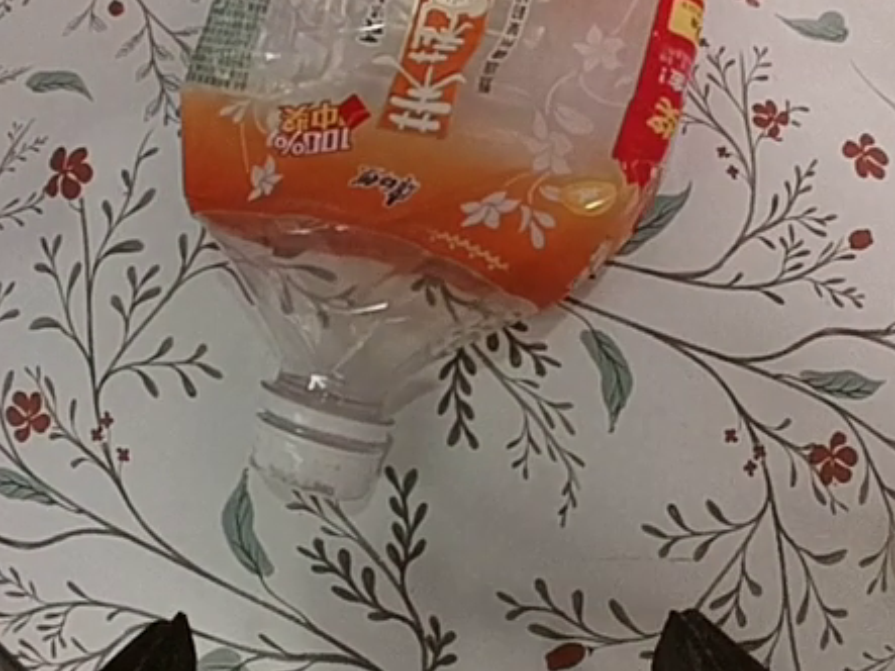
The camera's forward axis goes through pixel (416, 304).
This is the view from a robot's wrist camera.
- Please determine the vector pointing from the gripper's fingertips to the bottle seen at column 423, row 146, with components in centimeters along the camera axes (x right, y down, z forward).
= (0.0, -8.8, 6.1)
